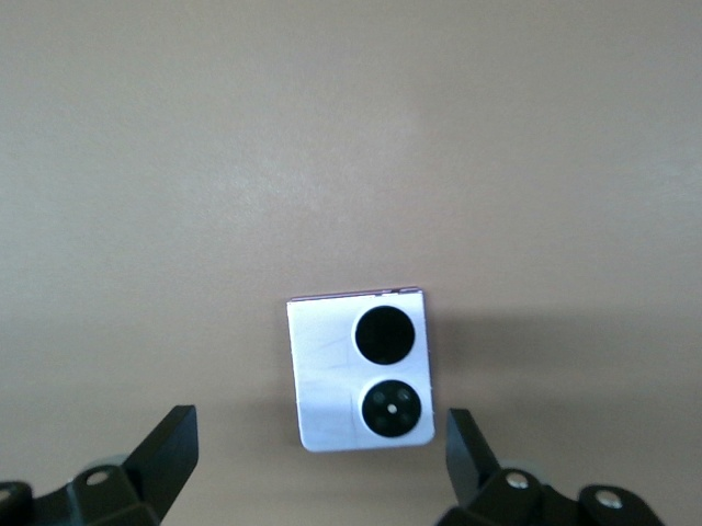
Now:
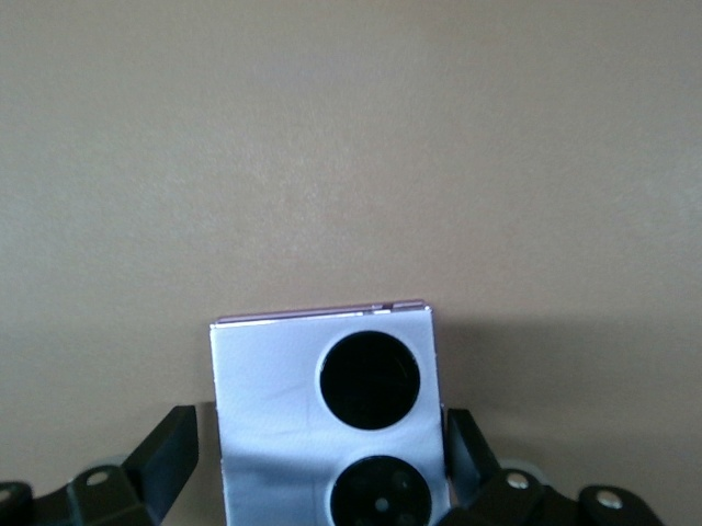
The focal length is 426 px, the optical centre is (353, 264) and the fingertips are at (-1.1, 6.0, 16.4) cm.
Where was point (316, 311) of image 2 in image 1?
[351, 294]
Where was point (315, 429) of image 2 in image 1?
[352, 364]
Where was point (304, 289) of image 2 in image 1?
[342, 279]
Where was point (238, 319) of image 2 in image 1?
[304, 298]
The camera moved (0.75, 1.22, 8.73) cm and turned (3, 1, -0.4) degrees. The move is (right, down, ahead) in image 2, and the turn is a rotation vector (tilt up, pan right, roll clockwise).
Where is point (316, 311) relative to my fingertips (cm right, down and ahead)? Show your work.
Same point in image 1: (351, 294)
Lens distortion: small
Corrected for the turn = (351, 294) rotated by (-3, -1, 0.4) degrees = (343, 316)
Parallax in x = 343 - 316 = 27 px
Pixels from centre = 343 - 353 = -10 px
Depth = (focal length * move right - pixels from centre * move ahead) / parallax = (426 * 0.75 - (-10) * 8.73) / 27 = (319.5 - (-87.3)) / 27 = 406.8 / 27 = 15.1 cm
Right of the camera = (x - centre x) * depth / focal length = (316 - 353) * 15.1 / 426 = -1.3 cm
Down from the camera = (y - centre y) * depth / focal length = (311 - 264) * 15.1 / 426 = 1.7 cm
Offset = (right, down, depth) - fingertips = (-1.3, 1.7, 15.1) - (-1.1, 6.0, 16.4) = (-0.2, -4.3, -1.3) cm
Is that point where the fingertips would close? no
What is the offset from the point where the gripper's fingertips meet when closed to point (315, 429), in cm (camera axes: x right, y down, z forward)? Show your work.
Same point in image 1: (352, 364)
Lens distortion: small
Corrected for the turn = (352, 364) rotated by (-3, -1, 0.4) degrees = (344, 388)
Parallax in y = 388 - 429 = -41 px
Pixels from centre = 388 - 264 = 124 px
Depth = (focal length * move down - pixels from centre * move ahead) / parallax = (426 * 1.22 - 124 * 8.73) / (-41) = (519.72 - 1082.52) / (-41) = -562.8 / (-41) = 13.7 cm
Right of the camera = (x - centre x) * depth / focal length = (315 - 353) * 13.7 / 426 = -1.2 cm
Down from the camera = (y - centre y) * depth / focal length = (429 - 264) * 13.7 / 426 = 5.3 cm
Offset = (right, down, depth) - fingertips = (-1.2, 5.3, 13.7) - (-1.1, 6.0, 16.4) = (-0.1, -0.7, -2.7) cm
Is that point where the fingertips would close? maybe
